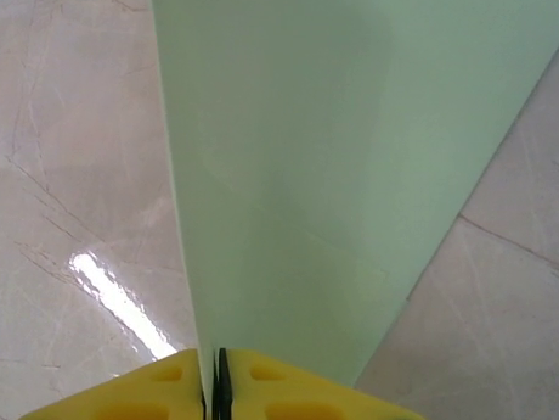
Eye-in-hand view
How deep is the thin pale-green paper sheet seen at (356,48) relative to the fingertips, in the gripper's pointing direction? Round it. 4 cm
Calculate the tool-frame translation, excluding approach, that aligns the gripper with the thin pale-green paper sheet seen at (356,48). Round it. right by 3 cm and up by 6 cm
